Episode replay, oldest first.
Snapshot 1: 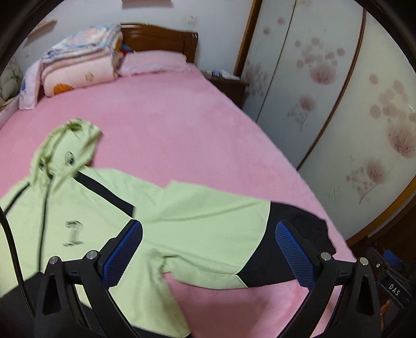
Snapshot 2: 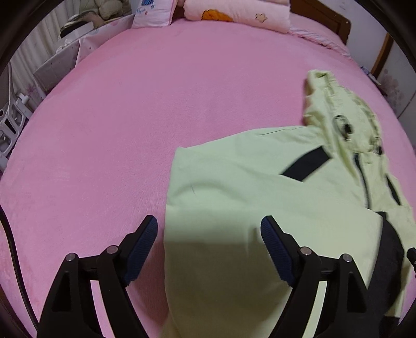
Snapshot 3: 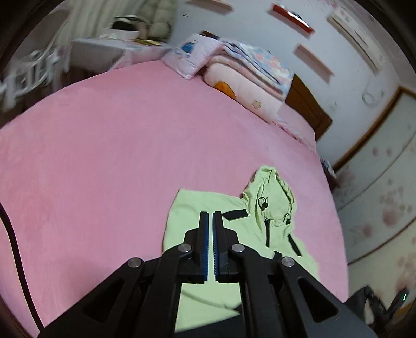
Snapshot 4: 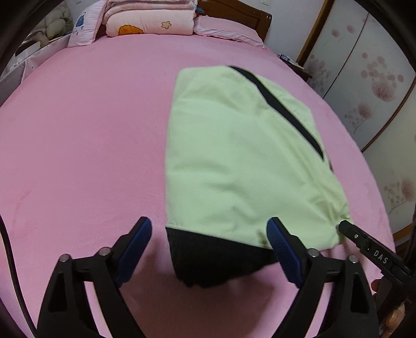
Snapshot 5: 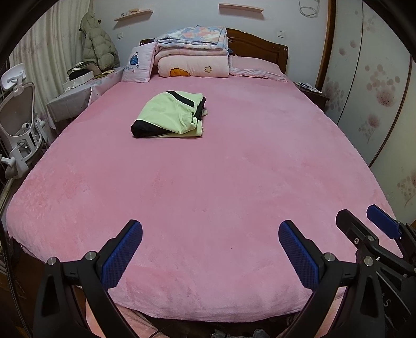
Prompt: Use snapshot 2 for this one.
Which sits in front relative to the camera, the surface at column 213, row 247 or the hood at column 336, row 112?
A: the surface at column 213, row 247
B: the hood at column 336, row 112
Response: A

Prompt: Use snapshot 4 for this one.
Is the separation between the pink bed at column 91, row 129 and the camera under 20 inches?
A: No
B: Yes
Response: B

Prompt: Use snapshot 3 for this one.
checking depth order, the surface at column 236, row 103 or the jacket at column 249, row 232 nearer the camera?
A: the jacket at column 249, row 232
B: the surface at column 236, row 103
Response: A

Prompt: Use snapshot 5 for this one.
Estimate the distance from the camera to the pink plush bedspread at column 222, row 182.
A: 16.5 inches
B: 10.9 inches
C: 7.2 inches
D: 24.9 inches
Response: A

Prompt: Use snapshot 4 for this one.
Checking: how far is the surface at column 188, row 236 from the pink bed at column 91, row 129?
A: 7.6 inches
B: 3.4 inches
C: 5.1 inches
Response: A

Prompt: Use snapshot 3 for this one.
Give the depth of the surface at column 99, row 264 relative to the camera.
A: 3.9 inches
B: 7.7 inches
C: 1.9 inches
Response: B

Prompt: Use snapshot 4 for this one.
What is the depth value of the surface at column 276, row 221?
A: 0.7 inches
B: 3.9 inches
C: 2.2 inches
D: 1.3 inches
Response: B

